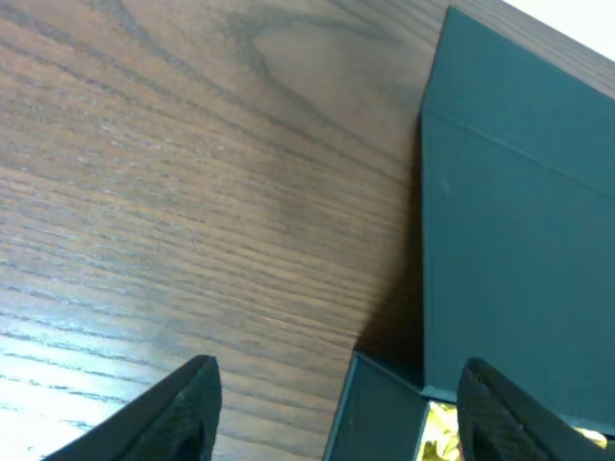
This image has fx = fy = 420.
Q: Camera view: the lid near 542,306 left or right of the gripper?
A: Looks like right.
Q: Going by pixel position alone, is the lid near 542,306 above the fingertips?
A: Yes.
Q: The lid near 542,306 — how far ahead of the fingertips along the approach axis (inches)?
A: Looks like 4.8 inches.
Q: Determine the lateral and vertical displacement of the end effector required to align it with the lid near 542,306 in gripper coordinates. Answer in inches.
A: It's 4.7 inches right and 2.8 inches down in the gripper's frame.
